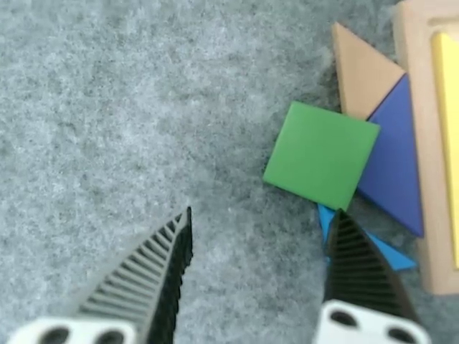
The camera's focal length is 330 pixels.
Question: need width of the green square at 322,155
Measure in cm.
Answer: 3.4 centimeters

